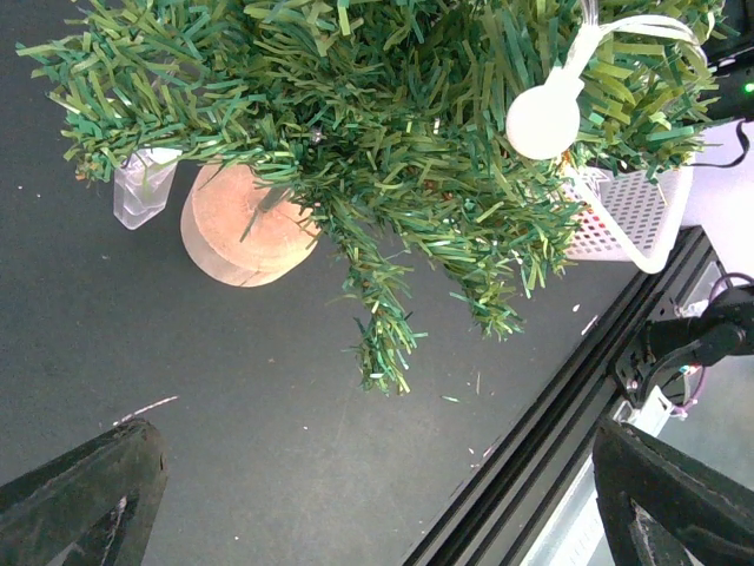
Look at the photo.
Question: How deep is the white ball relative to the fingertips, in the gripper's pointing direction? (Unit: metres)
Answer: About 0.032 m along the axis.

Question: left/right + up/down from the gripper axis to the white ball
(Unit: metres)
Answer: I'd say 0.034 m right and 0.061 m up.

